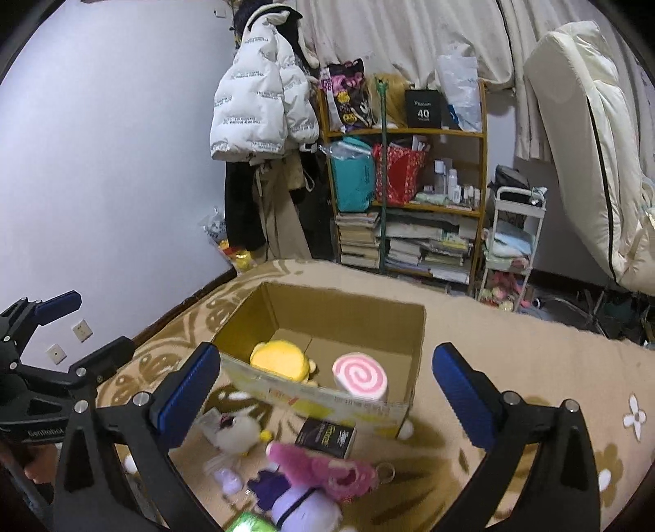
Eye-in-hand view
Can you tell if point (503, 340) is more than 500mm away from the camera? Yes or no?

no

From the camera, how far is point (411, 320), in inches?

12.5in

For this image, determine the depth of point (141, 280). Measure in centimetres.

98.4cm

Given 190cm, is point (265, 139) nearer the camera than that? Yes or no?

yes

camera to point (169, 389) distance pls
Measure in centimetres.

6.6cm

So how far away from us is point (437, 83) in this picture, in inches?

29.3in

